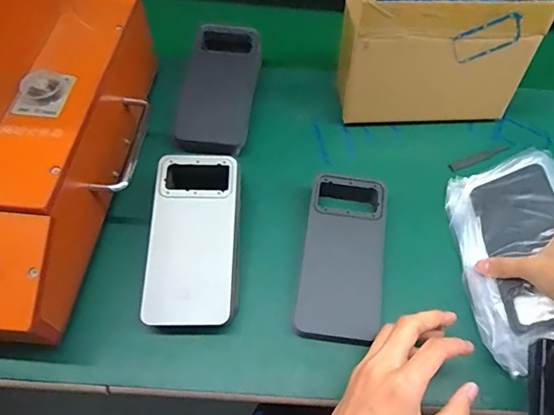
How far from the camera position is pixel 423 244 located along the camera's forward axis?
1.556 ft

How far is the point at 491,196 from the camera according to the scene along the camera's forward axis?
44.6cm

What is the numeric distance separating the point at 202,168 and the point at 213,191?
29 millimetres

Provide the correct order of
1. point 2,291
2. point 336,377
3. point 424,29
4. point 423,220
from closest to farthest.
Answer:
point 2,291 → point 336,377 → point 424,29 → point 423,220

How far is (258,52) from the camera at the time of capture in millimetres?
545

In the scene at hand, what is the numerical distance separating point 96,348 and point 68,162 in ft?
0.522

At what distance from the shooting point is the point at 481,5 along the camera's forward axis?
16.10 inches

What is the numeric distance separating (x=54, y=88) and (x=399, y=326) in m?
0.345

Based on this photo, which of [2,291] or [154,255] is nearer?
[2,291]

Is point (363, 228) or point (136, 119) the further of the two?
point (136, 119)

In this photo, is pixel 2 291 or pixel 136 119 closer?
pixel 2 291

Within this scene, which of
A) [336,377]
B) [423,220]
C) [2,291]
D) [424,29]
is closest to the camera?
[2,291]

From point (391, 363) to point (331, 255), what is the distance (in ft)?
0.408

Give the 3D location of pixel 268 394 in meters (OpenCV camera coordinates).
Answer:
(-0.007, 0.156, 0.380)

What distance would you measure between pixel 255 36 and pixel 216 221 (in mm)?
248

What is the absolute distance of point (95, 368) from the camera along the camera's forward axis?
391 mm

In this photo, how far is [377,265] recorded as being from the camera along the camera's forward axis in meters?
0.416

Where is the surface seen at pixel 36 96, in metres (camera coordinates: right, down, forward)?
(-0.200, -0.093, 0.395)

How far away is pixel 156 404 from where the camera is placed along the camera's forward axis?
1112 mm

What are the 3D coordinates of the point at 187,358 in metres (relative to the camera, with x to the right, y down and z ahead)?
(-0.075, 0.129, 0.393)

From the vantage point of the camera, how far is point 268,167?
49.6cm

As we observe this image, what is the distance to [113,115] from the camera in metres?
0.445

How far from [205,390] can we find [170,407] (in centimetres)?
82.8
